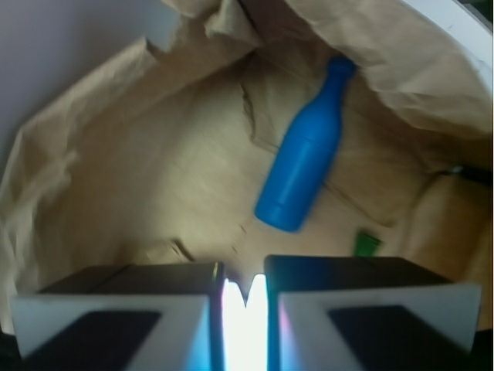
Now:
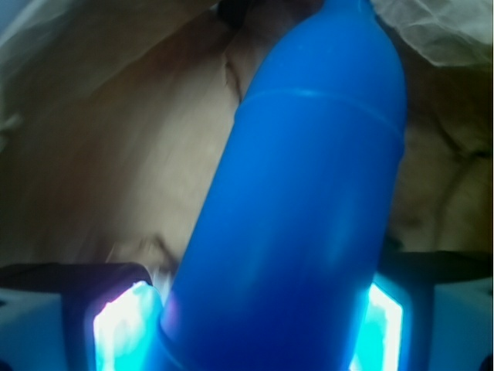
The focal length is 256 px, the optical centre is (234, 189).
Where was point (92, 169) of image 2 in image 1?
[118, 182]
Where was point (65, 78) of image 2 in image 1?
[111, 110]
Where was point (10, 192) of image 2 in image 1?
[53, 210]
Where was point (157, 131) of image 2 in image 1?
[175, 146]
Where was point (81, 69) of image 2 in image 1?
[125, 103]
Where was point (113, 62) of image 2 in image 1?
[153, 95]
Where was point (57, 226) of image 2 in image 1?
[87, 235]
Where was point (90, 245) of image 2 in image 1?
[113, 249]
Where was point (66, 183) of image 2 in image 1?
[97, 197]
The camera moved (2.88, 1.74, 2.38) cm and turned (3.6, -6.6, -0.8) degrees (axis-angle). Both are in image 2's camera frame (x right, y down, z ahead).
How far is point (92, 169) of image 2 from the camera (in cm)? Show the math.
Same point in image 1: (118, 182)
Lens distortion: small
Corrected for the turn = (118, 182) rotated by (-3.6, 6.6, 0.8) degrees = (152, 197)
Parallax in x = 152 − 92 = 60 px
Pixels from centre = 152 − 234 = -82 px
Depth = (focal length × move right − pixels from centre × move ahead) / parallax = (256 × 2.88 − (-82) × 2.38) / 60 = (737.28 − (-195.16)) / 60 = 932.44 / 60 = 15.5 cm
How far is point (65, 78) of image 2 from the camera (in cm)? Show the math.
Same point in image 1: (111, 110)
Lens distortion: too large to triangulate
Depth ≈ 10.6 cm
